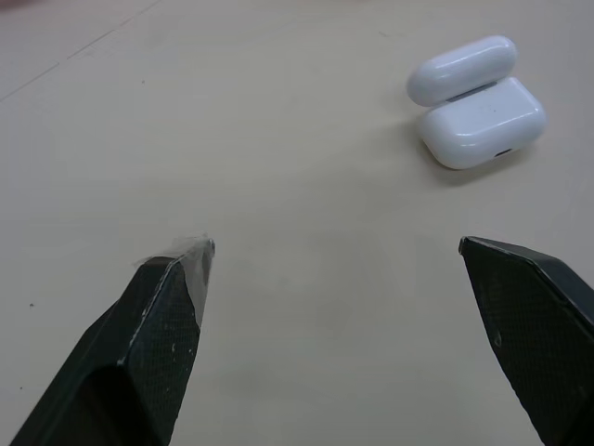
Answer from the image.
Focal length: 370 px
The depth offset of the spot at pixel (475, 132) relative to the spot at pixel (192, 303) is 67 mm.
From the viewpoint of this photo, the spot at pixel (553, 373) is 65 mm away.
Of the spot at pixel (551, 279) and the spot at pixel (497, 117), nearest the camera position is the spot at pixel (551, 279).
Between the spot at pixel (157, 12) and the spot at pixel (199, 260), the one more in the foreground is the spot at pixel (199, 260).
Straight-line distance, the spot at pixel (157, 12) to the spot at pixel (199, 260): 332 mm.
